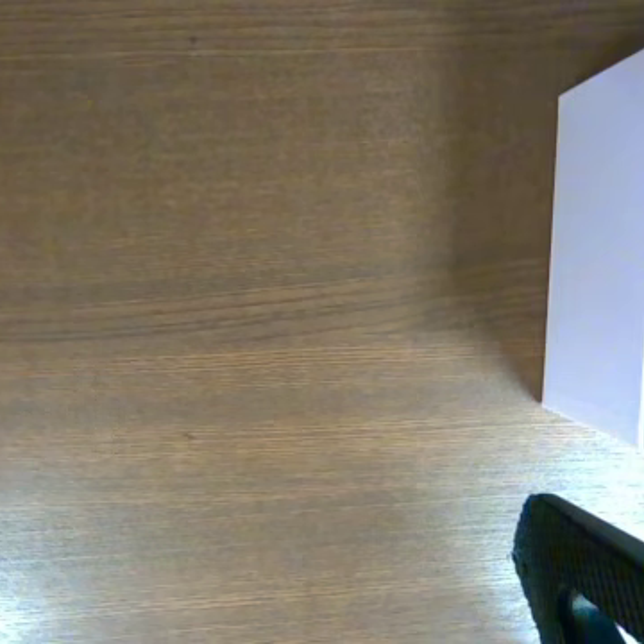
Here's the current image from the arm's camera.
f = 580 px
To be in line with the box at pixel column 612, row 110, the fingertips should slide nineteen centimetres right.
Moving straight along its axis, the tool tip reaches the level of the box after twenty-four centimetres.
For the jaws to point directly at the box, the camera frame direction is up.
